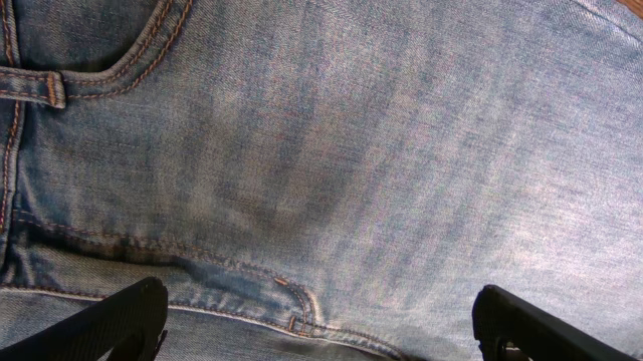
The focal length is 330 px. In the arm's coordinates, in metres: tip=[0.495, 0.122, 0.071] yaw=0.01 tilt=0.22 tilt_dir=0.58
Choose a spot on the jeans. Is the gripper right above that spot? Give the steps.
Jeans: at (336, 159)
Where the gripper would land: (294, 199)
Error right in the picture ≈ 0.021 m
Error up in the picture ≈ 0.019 m
Picture right, in the arm's axes = (cos(yaw), sin(yaw)) = (cos(0.01), sin(0.01)) = (1.000, 0.010)
Picture up, in the arm's axes = (-sin(yaw), cos(yaw)) = (-0.010, 1.000)
Move = error right · picture right + error up · picture up = 0.021 · (1.000, 0.010) + 0.019 · (-0.010, 1.000) = (0.021, 0.019) m
Goal = tip + move = (0.495, 0.122) + (0.021, 0.019) = (0.516, 0.141) m
Length of the move = √(0.021² + 0.019²) = 0.028 m
Lined up (within 0.02 m)? 0.028 ≥ 0.02, so no
